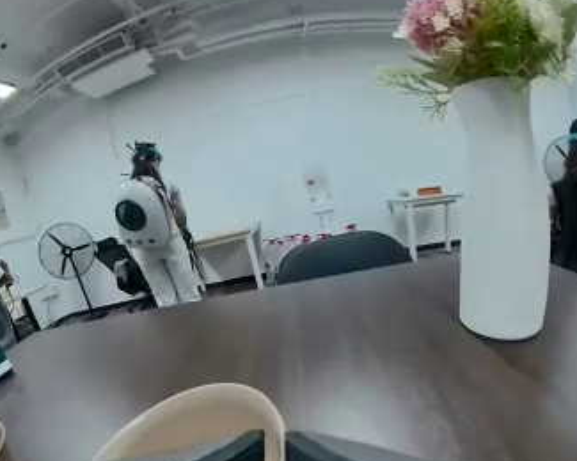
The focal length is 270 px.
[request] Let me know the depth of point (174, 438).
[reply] 0.11 meters
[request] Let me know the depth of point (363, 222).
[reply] 3.03 meters
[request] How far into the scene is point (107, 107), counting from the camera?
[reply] 2.99 meters
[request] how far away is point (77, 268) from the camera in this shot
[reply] 2.94 meters
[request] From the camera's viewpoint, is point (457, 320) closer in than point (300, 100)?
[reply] Yes
